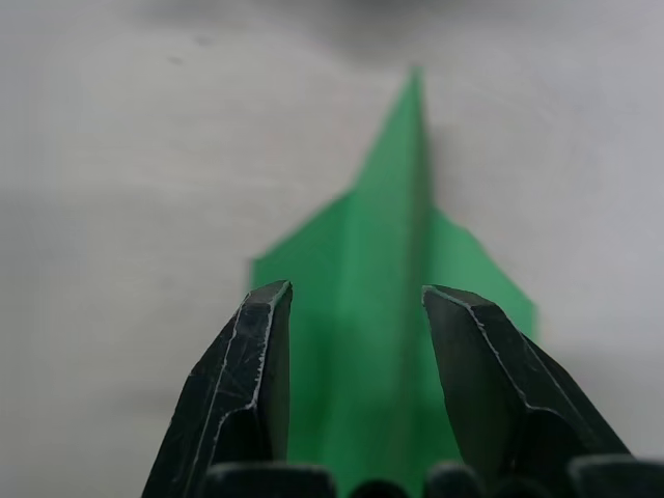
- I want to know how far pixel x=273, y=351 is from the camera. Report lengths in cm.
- 7.0 centimeters.
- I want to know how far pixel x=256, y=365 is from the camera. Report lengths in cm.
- 6.5 centimeters.
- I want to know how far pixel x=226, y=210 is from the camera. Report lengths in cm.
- 13.6 centimeters.
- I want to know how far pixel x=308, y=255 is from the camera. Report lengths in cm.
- 12.8 centimeters.
